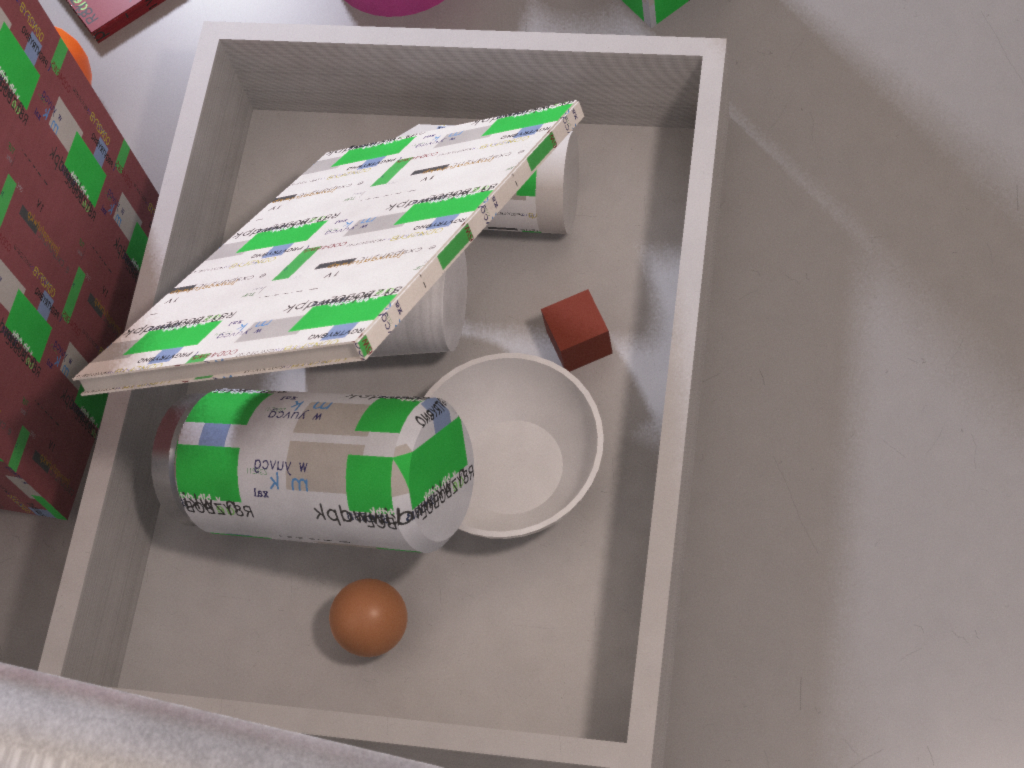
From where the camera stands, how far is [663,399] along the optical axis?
91.2 centimetres

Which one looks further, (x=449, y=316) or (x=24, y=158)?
(x=449, y=316)

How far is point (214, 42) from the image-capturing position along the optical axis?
3.162 ft

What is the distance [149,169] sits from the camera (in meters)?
1.02

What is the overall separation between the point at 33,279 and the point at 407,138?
209 millimetres

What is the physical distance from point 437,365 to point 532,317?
0.196 feet

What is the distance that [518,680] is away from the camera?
2.816 feet

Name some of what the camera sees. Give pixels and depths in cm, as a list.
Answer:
- cube (577, 331): 90.5 cm
- jar (316, 467): 80.9 cm

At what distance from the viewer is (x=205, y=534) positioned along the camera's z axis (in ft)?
3.00

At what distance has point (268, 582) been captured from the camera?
0.90 metres

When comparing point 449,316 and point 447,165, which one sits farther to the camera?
point 449,316

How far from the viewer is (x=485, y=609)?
876 mm

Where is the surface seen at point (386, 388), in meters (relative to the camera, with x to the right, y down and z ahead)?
(-0.070, 0.002, 0.938)

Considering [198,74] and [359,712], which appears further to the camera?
[198,74]

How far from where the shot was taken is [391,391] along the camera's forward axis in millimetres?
936

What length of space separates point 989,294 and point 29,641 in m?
0.55

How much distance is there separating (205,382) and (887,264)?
1.270 feet

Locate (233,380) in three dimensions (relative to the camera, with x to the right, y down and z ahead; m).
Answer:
(-0.157, -0.002, 0.953)
